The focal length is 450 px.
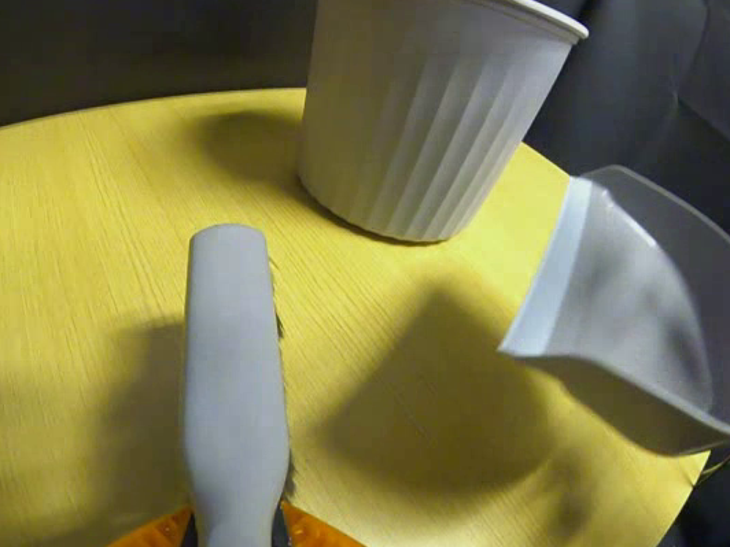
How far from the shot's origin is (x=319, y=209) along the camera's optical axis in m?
0.374

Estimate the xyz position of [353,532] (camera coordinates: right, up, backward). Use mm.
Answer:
(3, -148, -189)

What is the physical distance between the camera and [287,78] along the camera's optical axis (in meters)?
0.546

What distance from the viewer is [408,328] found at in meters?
0.305

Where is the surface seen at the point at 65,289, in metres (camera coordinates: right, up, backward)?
(-0.191, -0.008, -0.235)

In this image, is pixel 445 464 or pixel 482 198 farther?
pixel 482 198

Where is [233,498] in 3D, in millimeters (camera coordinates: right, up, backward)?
(-33, -72, -104)

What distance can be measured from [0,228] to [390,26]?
1.081 feet

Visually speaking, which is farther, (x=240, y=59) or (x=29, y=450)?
(x=240, y=59)

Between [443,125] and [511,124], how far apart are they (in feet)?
0.181

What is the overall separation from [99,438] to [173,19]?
0.461 m

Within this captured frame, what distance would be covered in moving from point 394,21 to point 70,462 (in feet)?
1.124

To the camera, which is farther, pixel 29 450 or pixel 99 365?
pixel 99 365

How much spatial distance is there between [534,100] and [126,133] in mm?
386

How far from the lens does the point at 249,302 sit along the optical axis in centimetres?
15.4

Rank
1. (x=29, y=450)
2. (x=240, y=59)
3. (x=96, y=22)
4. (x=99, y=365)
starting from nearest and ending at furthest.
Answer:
1. (x=29, y=450)
2. (x=99, y=365)
3. (x=96, y=22)
4. (x=240, y=59)

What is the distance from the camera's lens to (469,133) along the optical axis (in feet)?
0.961

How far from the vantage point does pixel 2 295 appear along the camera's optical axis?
214mm

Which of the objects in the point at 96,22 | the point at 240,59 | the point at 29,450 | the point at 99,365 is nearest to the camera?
the point at 29,450

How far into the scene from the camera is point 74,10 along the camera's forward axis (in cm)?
28.6

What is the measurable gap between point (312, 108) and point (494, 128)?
5.69 inches

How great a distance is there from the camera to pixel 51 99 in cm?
35.9

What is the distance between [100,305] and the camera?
0.777ft
